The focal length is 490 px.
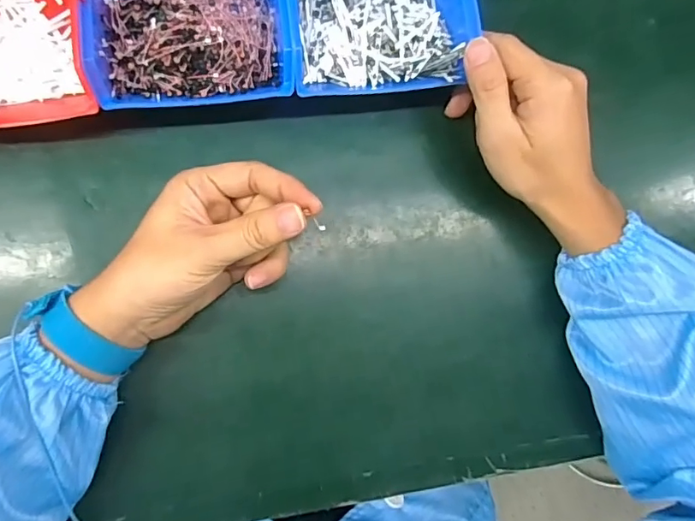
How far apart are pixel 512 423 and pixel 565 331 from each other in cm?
7.6

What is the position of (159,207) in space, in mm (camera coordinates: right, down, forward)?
(-107, -30, 269)

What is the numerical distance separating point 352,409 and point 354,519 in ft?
0.529

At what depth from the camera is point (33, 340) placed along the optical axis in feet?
0.868

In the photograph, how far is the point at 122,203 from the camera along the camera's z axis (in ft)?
1.069

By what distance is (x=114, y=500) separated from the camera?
0.315 meters

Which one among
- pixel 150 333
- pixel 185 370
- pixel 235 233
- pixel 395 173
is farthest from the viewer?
pixel 395 173

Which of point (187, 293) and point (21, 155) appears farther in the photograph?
point (21, 155)

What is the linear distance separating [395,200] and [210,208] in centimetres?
13.9

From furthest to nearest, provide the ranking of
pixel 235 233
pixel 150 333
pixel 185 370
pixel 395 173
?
pixel 395 173 > pixel 185 370 > pixel 150 333 > pixel 235 233

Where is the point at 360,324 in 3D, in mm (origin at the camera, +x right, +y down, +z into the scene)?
(8, 44, 351)

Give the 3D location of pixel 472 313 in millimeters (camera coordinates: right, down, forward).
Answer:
(89, 37, 363)

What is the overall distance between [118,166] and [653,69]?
42.5 cm

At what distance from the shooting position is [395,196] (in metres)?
0.358

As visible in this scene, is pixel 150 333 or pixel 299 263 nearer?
pixel 150 333

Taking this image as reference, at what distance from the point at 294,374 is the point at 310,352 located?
0.018m

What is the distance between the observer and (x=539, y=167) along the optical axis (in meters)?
0.312

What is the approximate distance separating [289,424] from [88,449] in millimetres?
123

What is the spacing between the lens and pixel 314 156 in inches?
13.79

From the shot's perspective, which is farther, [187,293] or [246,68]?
[246,68]

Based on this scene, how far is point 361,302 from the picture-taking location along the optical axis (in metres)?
0.351

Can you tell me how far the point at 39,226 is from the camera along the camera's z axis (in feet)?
1.029

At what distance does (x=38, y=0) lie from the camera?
0.309 m
